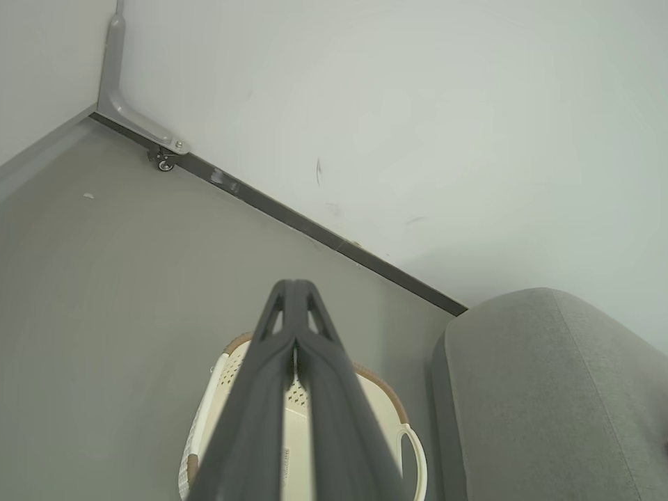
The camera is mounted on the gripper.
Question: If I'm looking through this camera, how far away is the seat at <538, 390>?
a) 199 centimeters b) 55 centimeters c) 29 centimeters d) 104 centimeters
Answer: b)

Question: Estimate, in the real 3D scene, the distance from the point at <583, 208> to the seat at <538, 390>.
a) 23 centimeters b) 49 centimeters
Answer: b)

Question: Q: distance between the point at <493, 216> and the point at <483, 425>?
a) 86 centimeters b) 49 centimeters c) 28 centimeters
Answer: b)

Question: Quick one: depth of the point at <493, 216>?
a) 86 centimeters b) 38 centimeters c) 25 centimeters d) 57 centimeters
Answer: a)

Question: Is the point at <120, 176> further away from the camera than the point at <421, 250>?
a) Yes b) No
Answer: b)

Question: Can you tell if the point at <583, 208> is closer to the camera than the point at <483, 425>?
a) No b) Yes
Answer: a)

